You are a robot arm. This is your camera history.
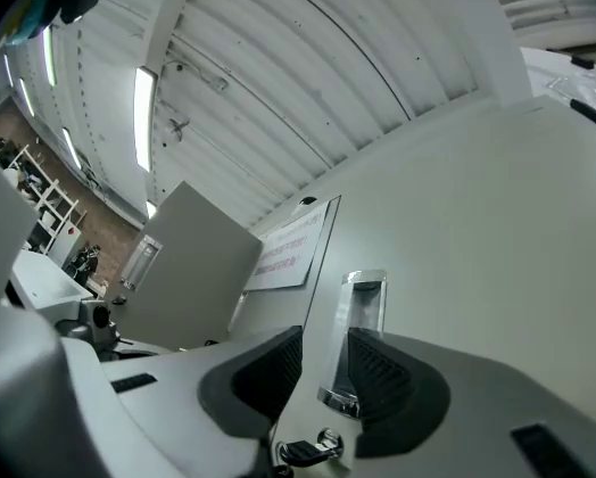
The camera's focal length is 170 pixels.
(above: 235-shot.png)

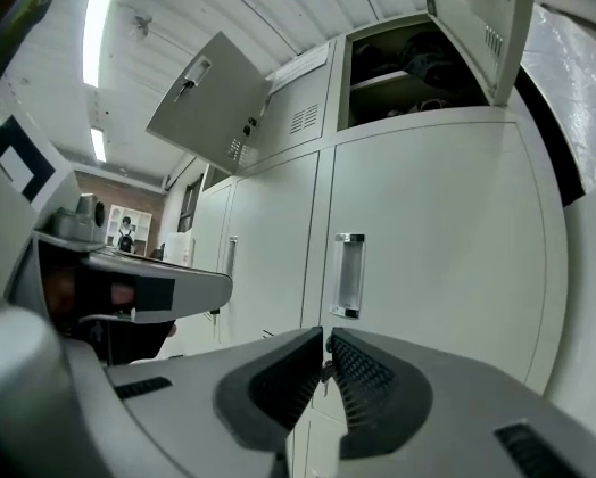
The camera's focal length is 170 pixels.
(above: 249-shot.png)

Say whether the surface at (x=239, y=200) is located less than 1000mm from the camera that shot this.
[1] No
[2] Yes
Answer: [2]
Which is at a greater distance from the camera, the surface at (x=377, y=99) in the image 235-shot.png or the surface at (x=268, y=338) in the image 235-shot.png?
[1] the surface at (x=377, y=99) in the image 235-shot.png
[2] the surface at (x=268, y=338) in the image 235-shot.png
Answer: [1]
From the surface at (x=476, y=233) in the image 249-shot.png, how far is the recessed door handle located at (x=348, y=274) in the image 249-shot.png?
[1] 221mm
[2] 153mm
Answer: [2]
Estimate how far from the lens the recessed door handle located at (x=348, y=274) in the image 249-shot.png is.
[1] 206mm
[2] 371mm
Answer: [1]
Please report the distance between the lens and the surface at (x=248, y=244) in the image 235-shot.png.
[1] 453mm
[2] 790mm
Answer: [1]
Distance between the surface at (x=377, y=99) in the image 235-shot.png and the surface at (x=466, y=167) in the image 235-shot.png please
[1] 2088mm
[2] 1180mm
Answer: [2]
